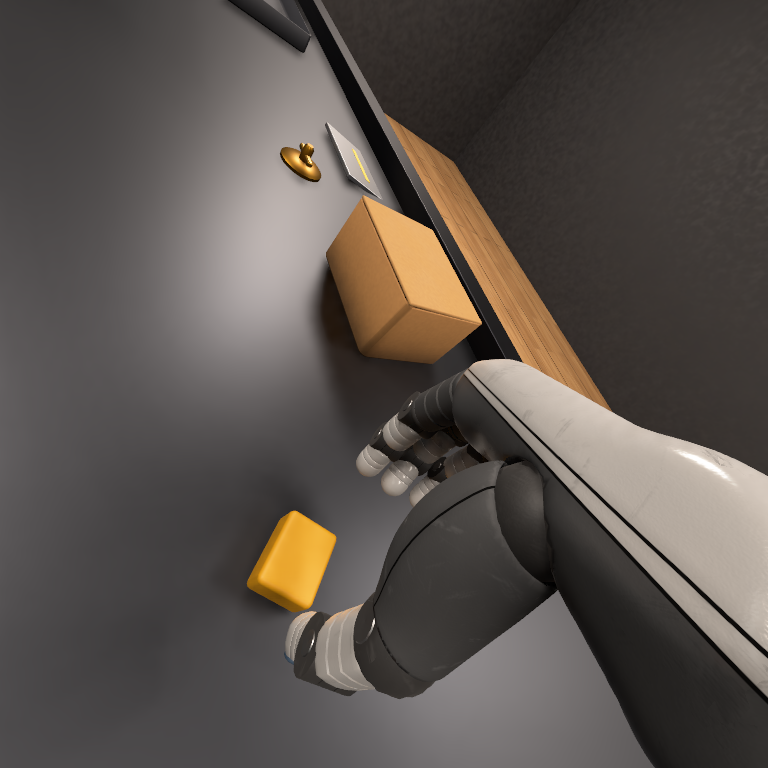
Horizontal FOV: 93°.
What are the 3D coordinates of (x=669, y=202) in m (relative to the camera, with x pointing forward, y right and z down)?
(3.478, 2.728, -1.734)

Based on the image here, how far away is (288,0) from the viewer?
0.954m

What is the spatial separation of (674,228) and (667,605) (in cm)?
458.2

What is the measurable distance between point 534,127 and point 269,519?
5.738 metres

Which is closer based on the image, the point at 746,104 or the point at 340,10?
the point at 746,104

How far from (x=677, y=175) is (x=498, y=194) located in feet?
6.513

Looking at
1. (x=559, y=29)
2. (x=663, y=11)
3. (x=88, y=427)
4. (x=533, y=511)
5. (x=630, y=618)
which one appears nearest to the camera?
(x=630, y=618)

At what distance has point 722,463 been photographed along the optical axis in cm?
7.1

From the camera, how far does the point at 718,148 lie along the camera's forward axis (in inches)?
127.08

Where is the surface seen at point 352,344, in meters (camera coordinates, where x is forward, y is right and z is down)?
(0.421, -0.036, -0.046)

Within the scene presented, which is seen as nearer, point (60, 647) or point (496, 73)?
point (60, 647)

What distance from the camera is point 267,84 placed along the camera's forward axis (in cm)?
66.0

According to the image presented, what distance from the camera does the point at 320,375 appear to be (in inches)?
14.40

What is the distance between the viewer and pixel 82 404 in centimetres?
23.1

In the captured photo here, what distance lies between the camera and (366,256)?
411 millimetres

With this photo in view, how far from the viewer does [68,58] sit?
387mm

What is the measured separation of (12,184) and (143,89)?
0.255 metres

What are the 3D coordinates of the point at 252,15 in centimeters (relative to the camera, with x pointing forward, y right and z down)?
(79.1, -28.6, -80.0)

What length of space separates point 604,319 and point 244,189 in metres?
4.257

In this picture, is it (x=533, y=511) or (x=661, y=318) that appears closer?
(x=533, y=511)

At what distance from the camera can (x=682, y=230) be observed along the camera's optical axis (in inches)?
133.71

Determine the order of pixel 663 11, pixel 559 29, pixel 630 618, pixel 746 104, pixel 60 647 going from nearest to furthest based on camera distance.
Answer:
pixel 630 618
pixel 60 647
pixel 746 104
pixel 663 11
pixel 559 29

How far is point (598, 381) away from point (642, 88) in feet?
9.797
